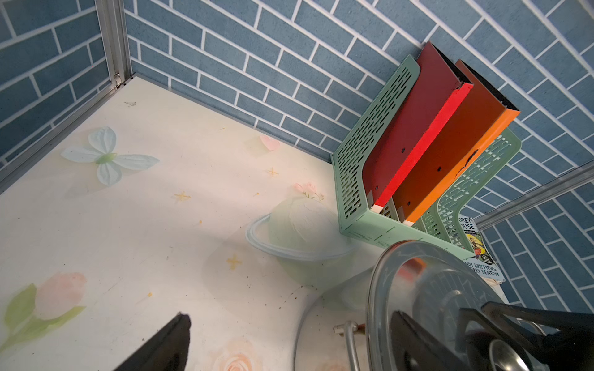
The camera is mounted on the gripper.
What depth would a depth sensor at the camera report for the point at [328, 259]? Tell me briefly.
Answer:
It's roughly 40.8 centimeters from the lens.
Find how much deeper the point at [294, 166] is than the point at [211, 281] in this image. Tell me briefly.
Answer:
Approximately 21.6 centimeters.
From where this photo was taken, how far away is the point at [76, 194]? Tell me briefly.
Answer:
28.9 centimeters or so.
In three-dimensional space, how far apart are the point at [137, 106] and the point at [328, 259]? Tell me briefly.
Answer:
Roughly 47.3 centimeters.
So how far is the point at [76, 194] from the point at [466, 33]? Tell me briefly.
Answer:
approx 70.1 centimeters
